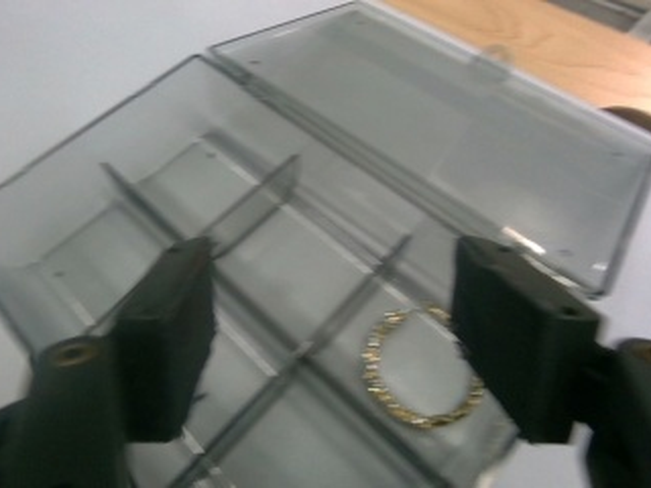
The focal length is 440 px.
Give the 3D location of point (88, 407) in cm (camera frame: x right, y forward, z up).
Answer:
(-3.0, 5.4, -2.1)

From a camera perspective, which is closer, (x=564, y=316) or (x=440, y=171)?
(x=564, y=316)

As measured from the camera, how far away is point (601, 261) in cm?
19.4

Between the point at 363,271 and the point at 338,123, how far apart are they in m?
0.083

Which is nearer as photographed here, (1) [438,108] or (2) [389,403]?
(2) [389,403]

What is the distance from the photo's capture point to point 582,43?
0.293 metres

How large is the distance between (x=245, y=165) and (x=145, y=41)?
0.121 metres

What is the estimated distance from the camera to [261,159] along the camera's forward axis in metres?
0.215

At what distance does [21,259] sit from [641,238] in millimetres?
274

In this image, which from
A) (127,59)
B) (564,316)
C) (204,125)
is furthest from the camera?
(127,59)

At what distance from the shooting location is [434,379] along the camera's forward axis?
0.167 metres

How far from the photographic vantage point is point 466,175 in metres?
0.213

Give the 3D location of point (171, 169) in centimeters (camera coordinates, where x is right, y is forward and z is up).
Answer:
(-7.5, 21.1, 3.6)

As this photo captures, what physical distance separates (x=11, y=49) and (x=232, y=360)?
24.4cm

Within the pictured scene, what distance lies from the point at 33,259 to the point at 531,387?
0.655 ft

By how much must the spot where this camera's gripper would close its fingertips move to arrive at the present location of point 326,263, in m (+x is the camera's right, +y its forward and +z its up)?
(-0.001, 0.076, -0.002)

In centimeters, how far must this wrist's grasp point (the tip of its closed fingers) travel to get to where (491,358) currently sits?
4.3

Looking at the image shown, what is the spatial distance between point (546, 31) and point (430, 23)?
0.245ft

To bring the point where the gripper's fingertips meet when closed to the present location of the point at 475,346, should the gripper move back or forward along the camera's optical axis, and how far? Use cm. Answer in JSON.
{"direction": "back", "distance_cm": 2.1}

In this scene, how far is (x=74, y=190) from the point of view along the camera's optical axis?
181mm

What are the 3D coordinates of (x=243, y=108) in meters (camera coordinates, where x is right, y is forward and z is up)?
(-0.043, 0.228, 0.070)

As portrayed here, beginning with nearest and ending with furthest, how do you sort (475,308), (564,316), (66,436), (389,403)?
(66,436) < (564,316) < (475,308) < (389,403)

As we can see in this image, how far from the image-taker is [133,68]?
0.250m

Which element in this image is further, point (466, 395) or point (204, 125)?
point (204, 125)

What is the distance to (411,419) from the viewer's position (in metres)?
0.160

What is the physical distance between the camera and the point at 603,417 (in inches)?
2.68

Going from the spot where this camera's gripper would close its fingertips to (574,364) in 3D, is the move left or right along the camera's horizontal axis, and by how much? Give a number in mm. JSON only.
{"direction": "right", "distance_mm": 38}
